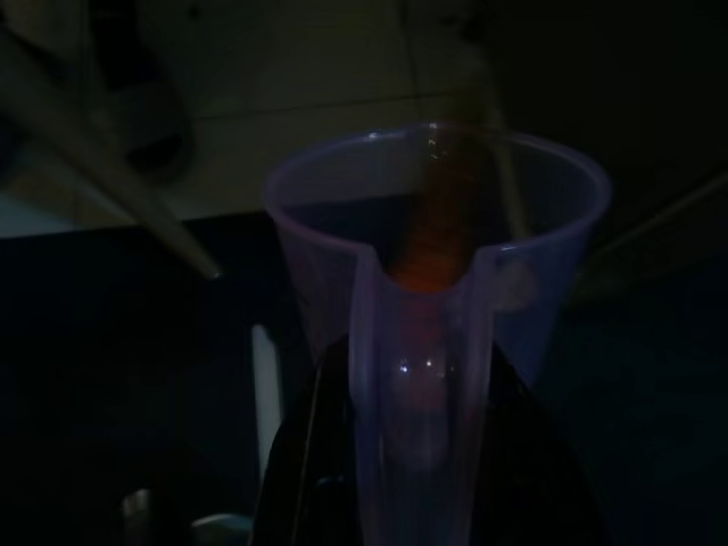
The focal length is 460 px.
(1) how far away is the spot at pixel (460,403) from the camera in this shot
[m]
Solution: Depth: 0.075 m.
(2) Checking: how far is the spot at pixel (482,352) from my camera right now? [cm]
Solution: About 7.7 cm.
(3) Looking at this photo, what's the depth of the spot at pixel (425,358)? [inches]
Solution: The depth is 3.3 in.
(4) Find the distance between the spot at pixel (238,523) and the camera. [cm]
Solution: About 60.5 cm from the camera.
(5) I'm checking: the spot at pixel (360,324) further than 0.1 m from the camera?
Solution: No
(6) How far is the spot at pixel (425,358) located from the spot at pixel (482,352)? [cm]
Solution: Around 1.1 cm.
